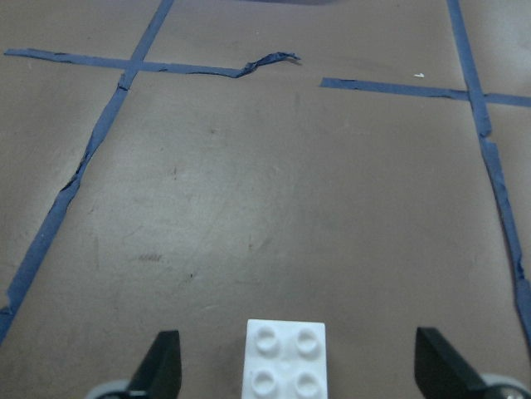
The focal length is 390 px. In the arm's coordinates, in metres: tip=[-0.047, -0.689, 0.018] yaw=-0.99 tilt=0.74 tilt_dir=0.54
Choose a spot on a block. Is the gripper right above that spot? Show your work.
Block: at (284, 371)
Going straight down, the gripper lands at: (295, 338)
Error right in the image ~ -0.006 m
Error up in the image ~ -0.014 m
Image right, in the arm's axes = (cos(yaw), sin(yaw)) = (cos(-0.99), sin(-0.99)) = (0.549, -0.836)
Image up, in the arm's axes = (-sin(yaw), cos(yaw)) = (0.836, 0.549)
Move = error right * image right + error up * image up = -0.006 * (0.549, -0.836) + (-0.014) * (0.836, 0.549) = (-0.015, -0.003) m
New position = tip + move = (-0.047, -0.689) + (-0.015, -0.003) = (-0.062, -0.692) m
Length of the move = sqrt((-0.015)**2 + (-0.003)**2) = 0.015 m
Lined up (within 0.02 m)? 0.015 < 0.02, so yes
